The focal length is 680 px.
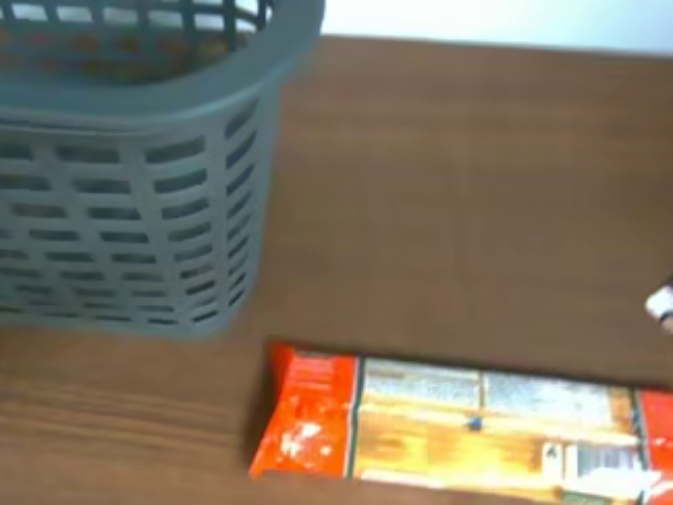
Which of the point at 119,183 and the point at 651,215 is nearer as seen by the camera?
the point at 119,183

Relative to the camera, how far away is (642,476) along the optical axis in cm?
41.7

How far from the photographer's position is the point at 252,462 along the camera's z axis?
0.442 meters

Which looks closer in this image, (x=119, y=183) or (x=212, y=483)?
(x=119, y=183)

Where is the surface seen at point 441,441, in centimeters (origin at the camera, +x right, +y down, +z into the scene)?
(6.6, 12.0, 42.7)

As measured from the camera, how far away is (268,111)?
31.0cm

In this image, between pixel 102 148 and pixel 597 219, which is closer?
pixel 102 148

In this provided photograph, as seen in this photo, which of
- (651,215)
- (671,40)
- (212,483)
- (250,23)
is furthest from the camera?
(671,40)

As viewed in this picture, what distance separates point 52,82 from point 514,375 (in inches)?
17.28

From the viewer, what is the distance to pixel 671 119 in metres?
0.637

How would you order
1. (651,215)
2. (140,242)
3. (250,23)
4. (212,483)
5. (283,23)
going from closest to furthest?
(283,23) < (140,242) < (212,483) < (250,23) < (651,215)

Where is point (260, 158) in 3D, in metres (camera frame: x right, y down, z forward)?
(-0.038, -0.046, 0.338)

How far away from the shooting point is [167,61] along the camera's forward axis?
556 mm

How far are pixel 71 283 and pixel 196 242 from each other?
92mm

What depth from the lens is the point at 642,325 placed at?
0.518 m

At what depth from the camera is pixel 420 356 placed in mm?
493

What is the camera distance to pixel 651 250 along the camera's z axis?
0.556 m

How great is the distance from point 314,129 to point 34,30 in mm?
245

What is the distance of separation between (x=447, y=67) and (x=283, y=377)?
1.191ft

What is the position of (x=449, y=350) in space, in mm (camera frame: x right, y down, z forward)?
(82, 72, 497)

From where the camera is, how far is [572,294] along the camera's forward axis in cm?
53.0

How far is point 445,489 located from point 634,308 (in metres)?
0.209

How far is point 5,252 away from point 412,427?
0.265m
